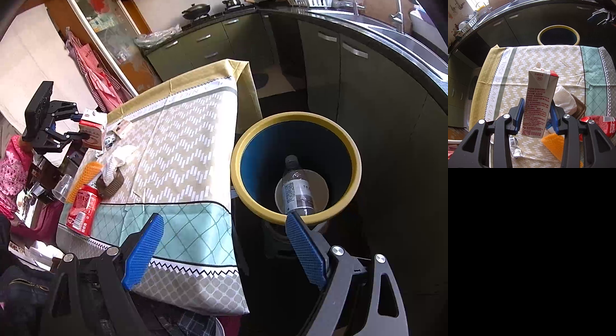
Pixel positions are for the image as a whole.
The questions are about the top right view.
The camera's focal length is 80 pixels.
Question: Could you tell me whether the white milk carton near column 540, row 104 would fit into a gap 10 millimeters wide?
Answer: No

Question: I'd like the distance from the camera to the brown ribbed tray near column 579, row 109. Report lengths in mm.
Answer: 185 millimeters

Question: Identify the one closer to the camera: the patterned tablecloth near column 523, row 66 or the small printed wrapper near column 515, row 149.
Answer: The small printed wrapper

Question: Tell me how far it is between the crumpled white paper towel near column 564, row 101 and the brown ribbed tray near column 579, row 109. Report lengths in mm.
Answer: 53 millimeters

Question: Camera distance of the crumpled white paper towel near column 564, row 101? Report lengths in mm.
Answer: 181 millimeters

